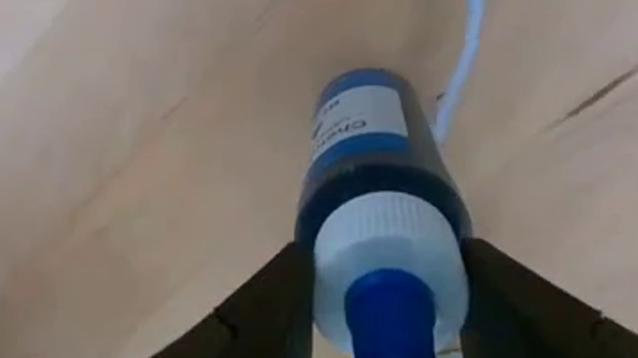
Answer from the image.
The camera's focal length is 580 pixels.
The depth of the blue cap seen at (389, 348) is 8.2 cm.
Measured point to point, point (364, 280) and the blue food coloring bottle seen at (375, 161) are 2.6 cm apart.
Of point (57, 314) and point (364, 280), nearest the camera position is point (364, 280).
The range from the camera to point (421, 6) is 18.6 cm.
The blue food coloring bottle seen at (375, 161) sits 10.8 cm from the camera.
